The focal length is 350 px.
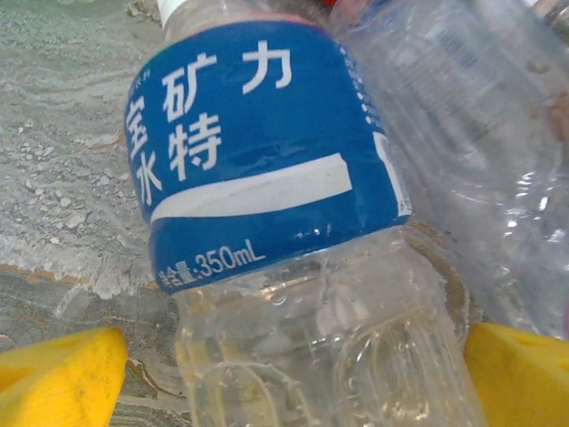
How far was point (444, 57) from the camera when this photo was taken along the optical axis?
0.461 feet

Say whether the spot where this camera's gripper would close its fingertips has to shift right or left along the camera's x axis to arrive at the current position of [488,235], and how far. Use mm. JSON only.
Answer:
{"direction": "right", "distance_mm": 73}

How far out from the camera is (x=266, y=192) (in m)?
0.061

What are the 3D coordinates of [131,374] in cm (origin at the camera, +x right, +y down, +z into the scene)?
(-5.0, 5.1, 11.0)

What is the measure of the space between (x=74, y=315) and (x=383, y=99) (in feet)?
0.438

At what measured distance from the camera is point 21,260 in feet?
0.373

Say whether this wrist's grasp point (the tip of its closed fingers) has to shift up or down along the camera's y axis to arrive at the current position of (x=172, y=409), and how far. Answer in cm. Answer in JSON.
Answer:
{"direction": "down", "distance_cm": 2.7}

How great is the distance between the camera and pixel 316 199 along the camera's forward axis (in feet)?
0.199

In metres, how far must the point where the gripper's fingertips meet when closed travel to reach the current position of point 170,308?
0.046

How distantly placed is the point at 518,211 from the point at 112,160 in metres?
0.150

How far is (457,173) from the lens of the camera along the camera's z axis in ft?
0.432

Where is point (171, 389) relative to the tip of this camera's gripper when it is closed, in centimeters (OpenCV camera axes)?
(-3.9, 2.1, 1.7)

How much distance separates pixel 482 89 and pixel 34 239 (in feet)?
0.574

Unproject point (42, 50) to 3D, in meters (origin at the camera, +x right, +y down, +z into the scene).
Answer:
(-0.091, -0.060, 0.127)

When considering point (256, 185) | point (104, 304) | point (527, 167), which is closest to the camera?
point (256, 185)

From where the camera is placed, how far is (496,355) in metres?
0.078

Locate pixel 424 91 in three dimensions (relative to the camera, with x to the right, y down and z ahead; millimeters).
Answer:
(54, -48, 137)

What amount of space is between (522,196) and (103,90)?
16.2 centimetres

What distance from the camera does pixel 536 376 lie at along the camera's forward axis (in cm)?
6.6

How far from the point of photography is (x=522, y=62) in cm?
14.3

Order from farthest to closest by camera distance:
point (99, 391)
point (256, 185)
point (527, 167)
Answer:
point (527, 167)
point (99, 391)
point (256, 185)

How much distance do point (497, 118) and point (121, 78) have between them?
0.146 m

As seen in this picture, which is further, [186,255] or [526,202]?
[526,202]

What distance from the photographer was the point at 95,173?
0.121 m

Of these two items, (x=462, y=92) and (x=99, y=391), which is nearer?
(x=99, y=391)

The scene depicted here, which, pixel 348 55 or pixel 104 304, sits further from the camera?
pixel 104 304
